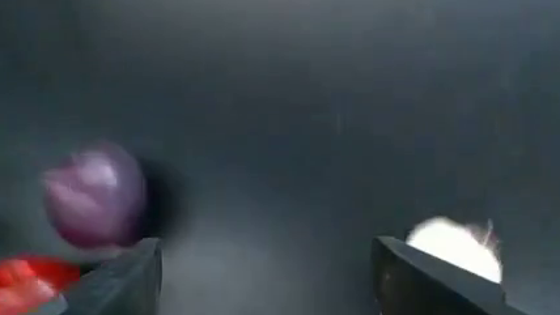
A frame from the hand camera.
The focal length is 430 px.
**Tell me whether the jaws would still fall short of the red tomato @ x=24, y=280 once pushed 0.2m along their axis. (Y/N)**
N

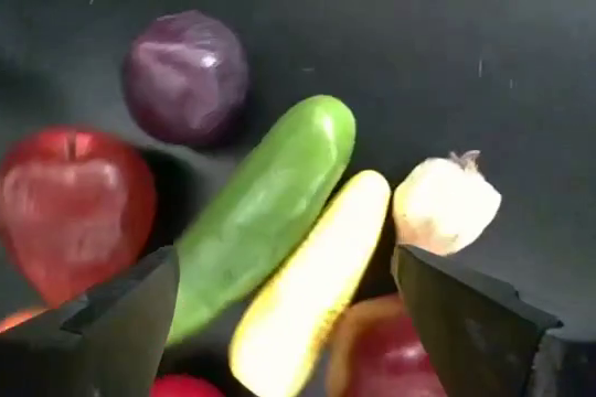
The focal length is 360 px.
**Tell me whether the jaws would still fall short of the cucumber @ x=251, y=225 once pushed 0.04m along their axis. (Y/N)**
Y

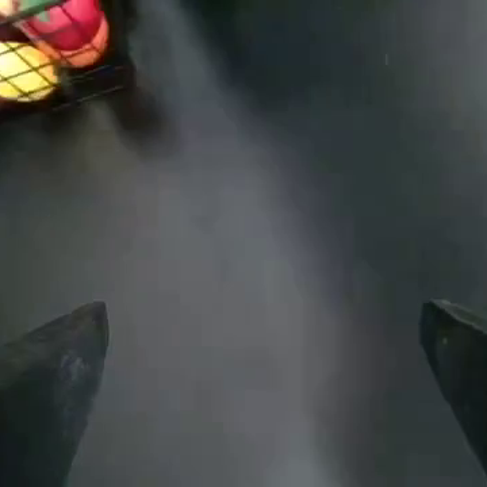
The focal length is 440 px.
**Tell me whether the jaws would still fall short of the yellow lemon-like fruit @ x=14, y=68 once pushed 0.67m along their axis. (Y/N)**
N

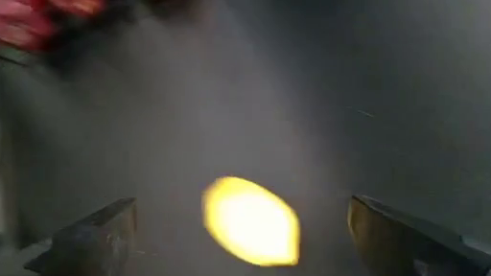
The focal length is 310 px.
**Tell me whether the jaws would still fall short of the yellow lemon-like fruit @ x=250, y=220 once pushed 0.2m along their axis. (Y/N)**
N

